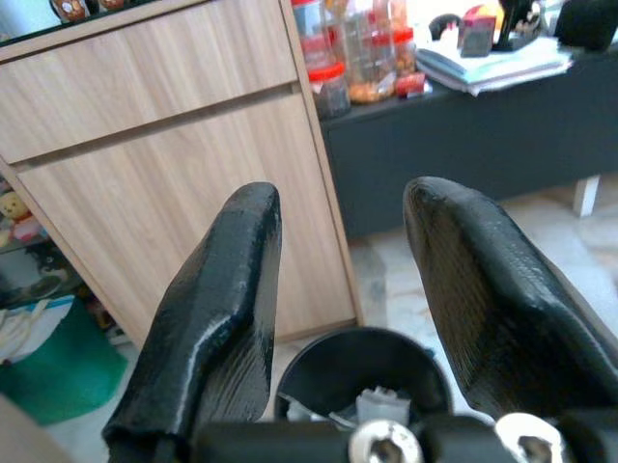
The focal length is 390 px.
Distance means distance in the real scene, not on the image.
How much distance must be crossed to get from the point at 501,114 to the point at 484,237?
983mm

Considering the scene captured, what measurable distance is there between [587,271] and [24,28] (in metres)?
1.37

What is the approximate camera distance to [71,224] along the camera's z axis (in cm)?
78.1

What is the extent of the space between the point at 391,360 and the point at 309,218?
0.33 metres

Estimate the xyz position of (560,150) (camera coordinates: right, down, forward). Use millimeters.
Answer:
(634, -191, 979)

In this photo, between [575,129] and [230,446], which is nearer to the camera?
[230,446]

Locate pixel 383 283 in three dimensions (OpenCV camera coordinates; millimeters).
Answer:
(240, 174, 1229)

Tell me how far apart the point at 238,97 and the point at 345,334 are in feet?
1.58

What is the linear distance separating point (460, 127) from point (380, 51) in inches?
10.26

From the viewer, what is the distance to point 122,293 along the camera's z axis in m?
0.89

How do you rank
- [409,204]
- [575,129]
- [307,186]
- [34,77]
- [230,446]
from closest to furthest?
[230,446] < [409,204] < [34,77] < [307,186] < [575,129]

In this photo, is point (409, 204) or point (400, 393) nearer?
point (409, 204)

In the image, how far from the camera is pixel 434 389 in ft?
2.29

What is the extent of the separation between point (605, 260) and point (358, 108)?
826 millimetres

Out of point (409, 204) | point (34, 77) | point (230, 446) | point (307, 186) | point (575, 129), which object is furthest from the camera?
point (575, 129)

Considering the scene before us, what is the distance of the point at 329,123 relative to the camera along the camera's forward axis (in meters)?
0.89

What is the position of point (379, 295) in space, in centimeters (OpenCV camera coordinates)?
(22.1, 20.7, 119.2)

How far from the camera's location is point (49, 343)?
0.97 m

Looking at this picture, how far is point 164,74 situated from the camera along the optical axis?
0.64m

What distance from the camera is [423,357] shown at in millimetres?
714

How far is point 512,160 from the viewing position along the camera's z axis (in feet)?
3.21

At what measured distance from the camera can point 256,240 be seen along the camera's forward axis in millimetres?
68

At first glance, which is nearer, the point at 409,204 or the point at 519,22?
the point at 409,204
